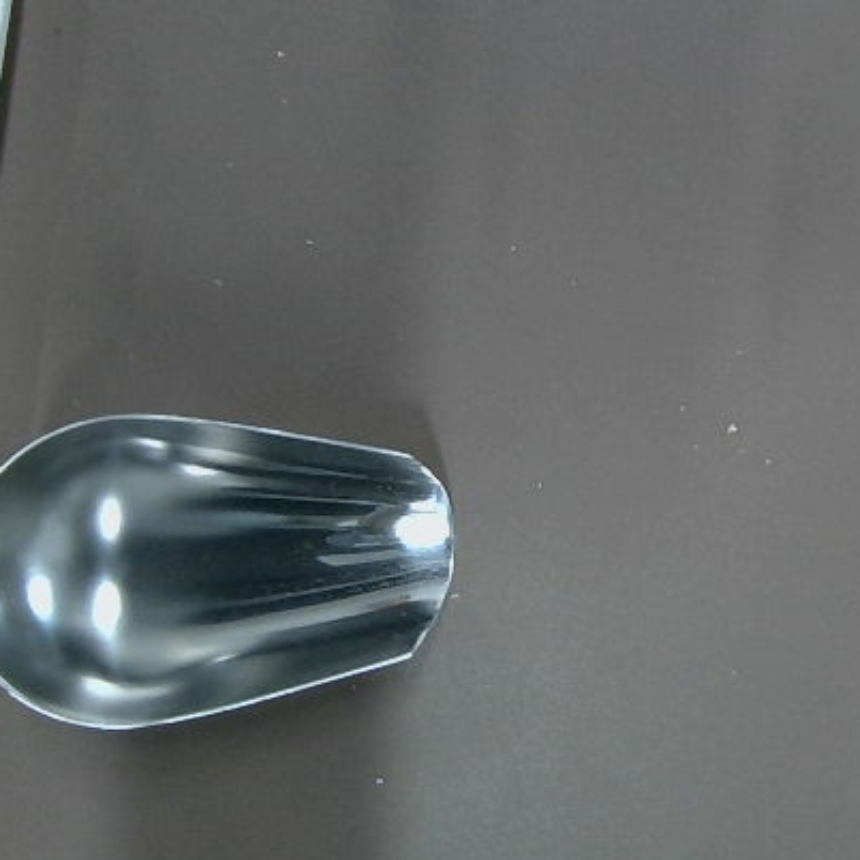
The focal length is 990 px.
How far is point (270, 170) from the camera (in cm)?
33.9
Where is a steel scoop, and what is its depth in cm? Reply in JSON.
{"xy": [157, 570], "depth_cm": 31.9}
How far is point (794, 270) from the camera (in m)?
0.349
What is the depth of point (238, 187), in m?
0.338
